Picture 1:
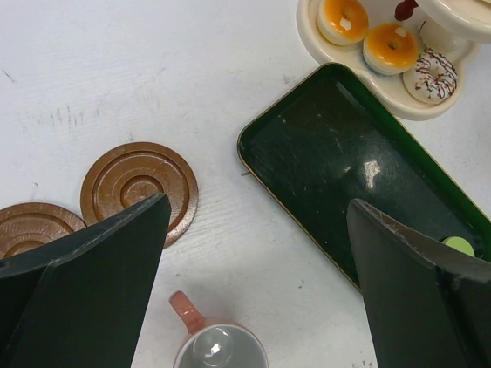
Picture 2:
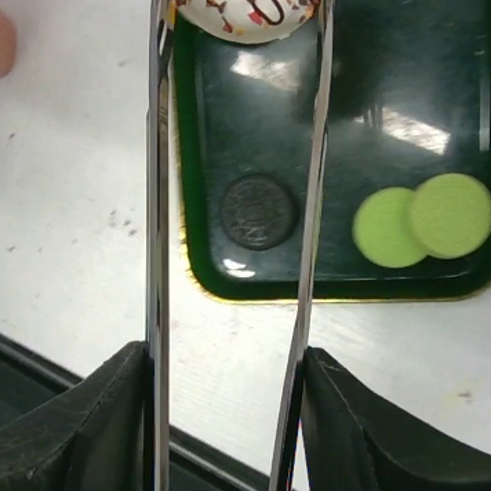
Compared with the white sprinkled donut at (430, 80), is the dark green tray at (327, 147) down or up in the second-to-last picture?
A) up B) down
B

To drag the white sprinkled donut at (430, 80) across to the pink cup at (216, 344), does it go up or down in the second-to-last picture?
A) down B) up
A

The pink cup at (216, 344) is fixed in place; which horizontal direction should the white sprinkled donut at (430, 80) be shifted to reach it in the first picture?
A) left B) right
A

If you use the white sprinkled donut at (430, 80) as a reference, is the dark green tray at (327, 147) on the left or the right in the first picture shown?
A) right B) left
B

